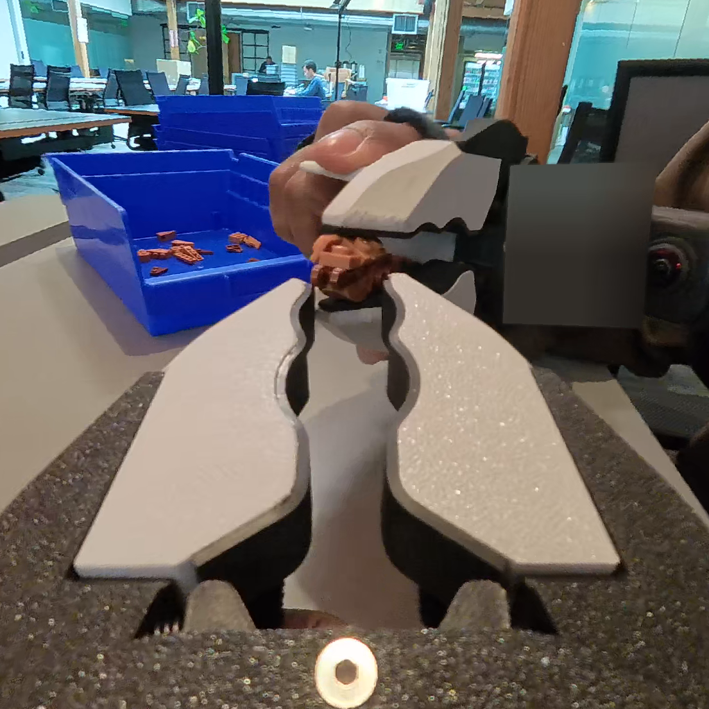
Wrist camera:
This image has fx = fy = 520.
### For this image, determine the depth of the blue bin at x=169, y=225.
1) 637 mm
2) 330 mm
1) 637 mm

### distance camera the grey table at x=2, y=345
1) 795 mm
2) 379 mm
2) 379 mm

### From where this photo was taken, how far away is the spot at x=691, y=584?
1) 253 mm
2) 63 mm
3) 126 mm
2) 63 mm

### Need depth of the brown lego assembly at x=352, y=269 from the camera.
1) 137 mm
2) 92 mm
3) 63 mm
1) 137 mm

### I'd like the distance from the camera to the spot at x=239, y=428.
1) 53 mm
2) 83 mm
2) 83 mm

### depth from camera for the spot at x=45, y=338
1) 392 mm
2) 210 mm
1) 392 mm

### What's the range from the camera to the spot at x=71, y=212?
1) 371 mm
2) 524 mm
2) 524 mm

### Let me know the depth of the spot at x=278, y=268.
1) 925 mm
2) 423 mm
2) 423 mm

